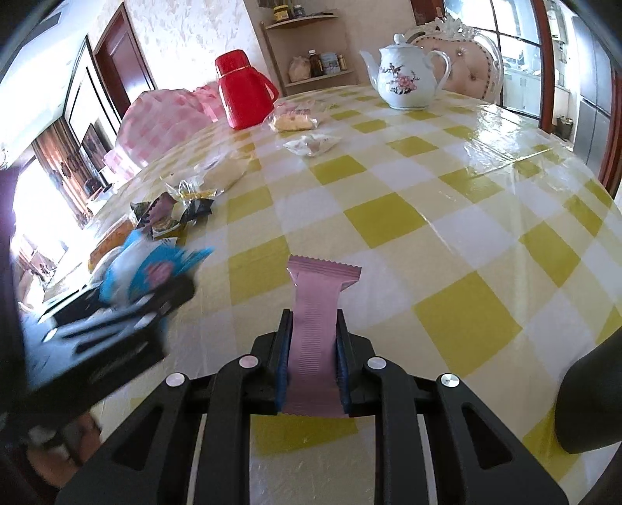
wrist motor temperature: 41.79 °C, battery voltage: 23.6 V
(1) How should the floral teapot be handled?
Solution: Gently, keeping it upright
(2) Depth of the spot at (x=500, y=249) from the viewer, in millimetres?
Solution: 142 mm.
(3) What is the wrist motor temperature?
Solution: 41.79 °C
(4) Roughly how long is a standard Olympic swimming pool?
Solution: An Olympic swimming pool is 50 metres long.
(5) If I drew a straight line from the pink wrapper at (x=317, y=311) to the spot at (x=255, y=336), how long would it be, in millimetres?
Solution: 69 mm.
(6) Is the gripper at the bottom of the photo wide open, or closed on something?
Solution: Closed on something
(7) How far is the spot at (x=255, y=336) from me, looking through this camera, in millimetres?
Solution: 151 mm.
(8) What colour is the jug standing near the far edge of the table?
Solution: Red
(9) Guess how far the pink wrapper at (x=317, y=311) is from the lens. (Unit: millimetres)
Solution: 103 mm.
